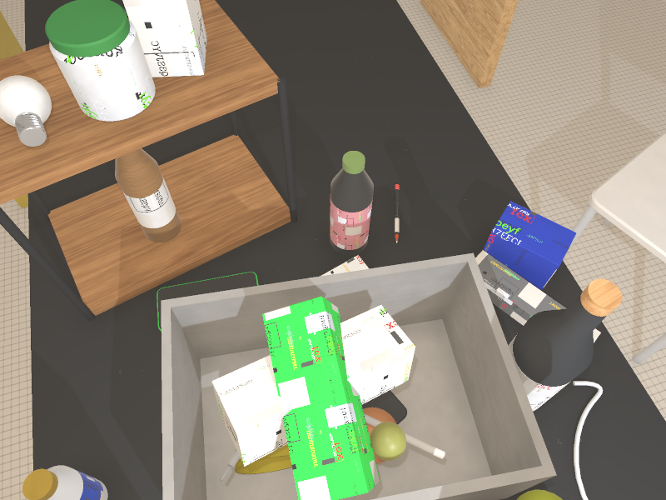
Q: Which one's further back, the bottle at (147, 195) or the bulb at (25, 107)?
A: bottle
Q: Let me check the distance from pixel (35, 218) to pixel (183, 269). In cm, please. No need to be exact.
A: 28
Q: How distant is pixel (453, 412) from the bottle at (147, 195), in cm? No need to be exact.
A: 52
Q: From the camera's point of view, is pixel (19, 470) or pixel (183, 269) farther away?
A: pixel (19, 470)
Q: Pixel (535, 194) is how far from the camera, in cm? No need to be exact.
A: 205
